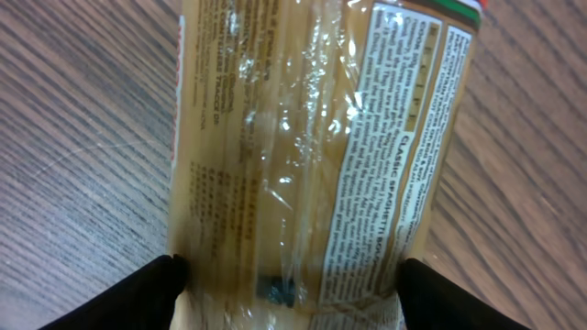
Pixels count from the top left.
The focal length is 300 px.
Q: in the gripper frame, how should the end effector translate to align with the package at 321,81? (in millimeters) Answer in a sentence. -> It needs 8 mm to the right and 59 mm up.
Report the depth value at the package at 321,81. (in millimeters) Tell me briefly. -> About 71 mm.
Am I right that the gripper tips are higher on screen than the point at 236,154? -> No.
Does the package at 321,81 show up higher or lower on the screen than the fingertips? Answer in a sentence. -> In the image, the package at 321,81 appears higher than the fingertips.
